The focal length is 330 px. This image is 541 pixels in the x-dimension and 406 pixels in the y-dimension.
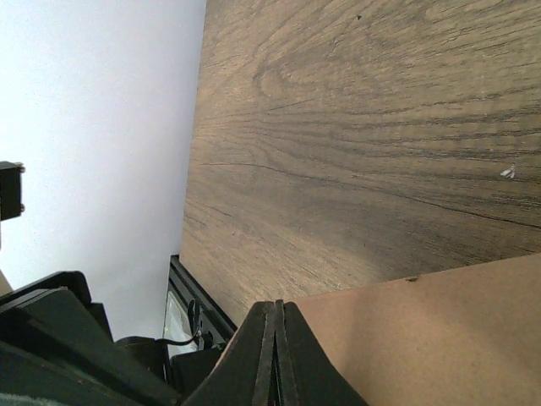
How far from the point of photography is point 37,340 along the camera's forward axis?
0.381 feet

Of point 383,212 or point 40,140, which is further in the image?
point 40,140

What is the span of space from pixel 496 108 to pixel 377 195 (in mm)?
81

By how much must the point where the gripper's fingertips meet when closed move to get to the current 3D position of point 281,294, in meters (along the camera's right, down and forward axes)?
(0.010, 0.050, 0.208)

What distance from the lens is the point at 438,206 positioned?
0.587 ft

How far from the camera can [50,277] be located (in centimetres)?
16.1

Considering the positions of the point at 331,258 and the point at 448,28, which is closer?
the point at 448,28

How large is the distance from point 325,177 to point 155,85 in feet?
1.400

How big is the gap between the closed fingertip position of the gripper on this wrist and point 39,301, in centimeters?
9.8

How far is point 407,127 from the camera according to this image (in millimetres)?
198

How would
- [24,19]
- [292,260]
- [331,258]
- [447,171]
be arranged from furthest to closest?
1. [24,19]
2. [292,260]
3. [331,258]
4. [447,171]

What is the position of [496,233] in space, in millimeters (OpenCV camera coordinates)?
(107, 15, 153)

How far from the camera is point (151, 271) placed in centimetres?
61.1

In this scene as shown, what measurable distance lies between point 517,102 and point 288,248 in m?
0.197

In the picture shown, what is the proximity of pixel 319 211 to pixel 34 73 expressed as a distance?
1.583 feet

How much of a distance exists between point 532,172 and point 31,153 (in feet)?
1.937

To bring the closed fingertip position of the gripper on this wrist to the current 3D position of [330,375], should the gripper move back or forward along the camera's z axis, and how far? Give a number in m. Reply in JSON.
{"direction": "back", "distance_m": 0.038}

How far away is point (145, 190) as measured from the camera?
1.910 feet

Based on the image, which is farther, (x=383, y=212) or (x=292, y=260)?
(x=292, y=260)

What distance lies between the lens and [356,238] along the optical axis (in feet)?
0.751

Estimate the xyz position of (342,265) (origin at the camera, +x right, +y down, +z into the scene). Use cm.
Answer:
(5.4, 4.5, 23.9)

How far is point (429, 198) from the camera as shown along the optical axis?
0.602 ft

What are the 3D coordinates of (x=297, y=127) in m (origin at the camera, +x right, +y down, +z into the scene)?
(0.026, -0.068, 0.295)

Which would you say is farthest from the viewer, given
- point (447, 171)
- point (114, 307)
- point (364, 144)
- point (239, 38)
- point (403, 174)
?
point (114, 307)

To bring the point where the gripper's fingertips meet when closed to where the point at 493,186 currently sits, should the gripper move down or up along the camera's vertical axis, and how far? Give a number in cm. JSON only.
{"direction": "up", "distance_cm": 4.2}

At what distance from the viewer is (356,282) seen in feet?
0.745

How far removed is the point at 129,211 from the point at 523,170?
55.8 cm
